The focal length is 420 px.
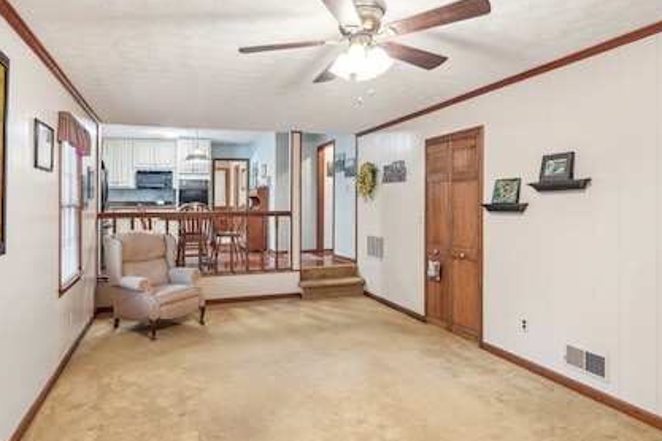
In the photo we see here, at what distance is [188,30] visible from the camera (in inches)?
99.1

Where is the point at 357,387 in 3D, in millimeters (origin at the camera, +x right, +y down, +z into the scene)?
(184, 1241, 3179)

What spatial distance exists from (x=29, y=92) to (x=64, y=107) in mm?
1012

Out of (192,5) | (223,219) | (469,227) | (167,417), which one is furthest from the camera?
(223,219)

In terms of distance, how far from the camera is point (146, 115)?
4.93m

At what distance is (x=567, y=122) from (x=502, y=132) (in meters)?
0.63

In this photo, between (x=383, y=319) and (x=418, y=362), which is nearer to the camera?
(x=418, y=362)

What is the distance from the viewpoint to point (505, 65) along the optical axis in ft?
11.2

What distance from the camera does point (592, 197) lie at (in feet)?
10.3

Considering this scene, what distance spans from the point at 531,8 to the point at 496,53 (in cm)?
70

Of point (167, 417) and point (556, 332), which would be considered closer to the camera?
point (167, 417)

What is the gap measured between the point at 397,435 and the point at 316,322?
2.40 metres

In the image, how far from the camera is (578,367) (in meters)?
3.23

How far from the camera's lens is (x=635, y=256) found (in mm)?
2881

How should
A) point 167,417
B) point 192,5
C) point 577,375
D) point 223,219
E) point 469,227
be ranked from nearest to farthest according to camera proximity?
point 192,5 → point 167,417 → point 577,375 → point 469,227 → point 223,219

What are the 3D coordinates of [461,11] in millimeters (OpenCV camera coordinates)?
(551, -901, 1820)

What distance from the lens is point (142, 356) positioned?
145 inches

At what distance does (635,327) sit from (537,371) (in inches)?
35.4

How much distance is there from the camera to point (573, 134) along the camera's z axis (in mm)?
3244

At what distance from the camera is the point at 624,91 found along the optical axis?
2.90 m

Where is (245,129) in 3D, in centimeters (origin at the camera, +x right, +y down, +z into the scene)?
(-125, -132, 588)

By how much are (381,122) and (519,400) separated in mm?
3710

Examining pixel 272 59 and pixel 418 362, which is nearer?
pixel 272 59
